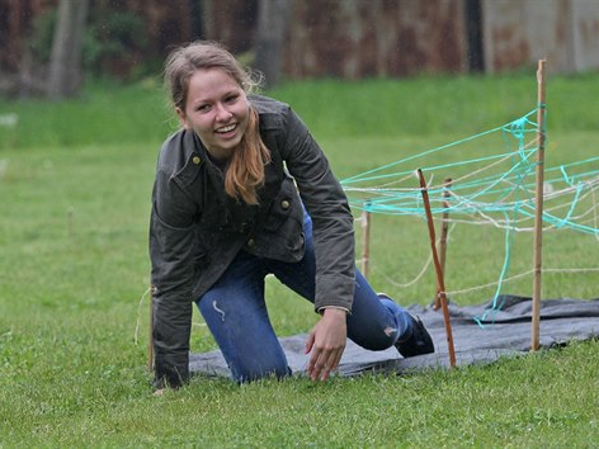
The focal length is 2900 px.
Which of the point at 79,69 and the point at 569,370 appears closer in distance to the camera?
the point at 569,370

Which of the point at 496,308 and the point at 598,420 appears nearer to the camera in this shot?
the point at 598,420

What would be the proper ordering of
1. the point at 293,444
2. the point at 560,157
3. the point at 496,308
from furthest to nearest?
the point at 560,157, the point at 496,308, the point at 293,444

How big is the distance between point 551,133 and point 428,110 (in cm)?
360

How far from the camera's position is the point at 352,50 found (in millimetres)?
49341

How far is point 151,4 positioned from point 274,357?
3913 cm

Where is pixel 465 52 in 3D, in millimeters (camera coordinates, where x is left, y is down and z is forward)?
(-2744, -2849, 48022)

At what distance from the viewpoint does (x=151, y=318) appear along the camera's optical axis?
13104 millimetres

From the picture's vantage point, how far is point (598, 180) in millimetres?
14526

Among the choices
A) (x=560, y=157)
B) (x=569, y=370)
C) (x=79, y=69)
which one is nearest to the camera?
(x=569, y=370)

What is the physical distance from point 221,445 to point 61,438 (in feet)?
3.13

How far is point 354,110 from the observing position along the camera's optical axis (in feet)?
140

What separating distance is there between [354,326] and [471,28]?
3586 centimetres

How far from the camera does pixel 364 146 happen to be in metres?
37.4

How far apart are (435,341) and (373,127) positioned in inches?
1056

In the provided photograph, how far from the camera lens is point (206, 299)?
41.1 feet

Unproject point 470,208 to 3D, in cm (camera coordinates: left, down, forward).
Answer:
(-88, -8, 1499)

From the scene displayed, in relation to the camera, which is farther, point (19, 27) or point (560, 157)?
point (19, 27)

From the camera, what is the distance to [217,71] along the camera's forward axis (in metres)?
11.5

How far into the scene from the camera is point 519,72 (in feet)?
151

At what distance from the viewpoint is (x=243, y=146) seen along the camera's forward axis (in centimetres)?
1162

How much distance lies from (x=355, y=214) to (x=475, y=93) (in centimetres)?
1818

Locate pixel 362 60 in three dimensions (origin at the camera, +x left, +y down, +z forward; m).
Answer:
(-1.07, -2.80, 49.34)
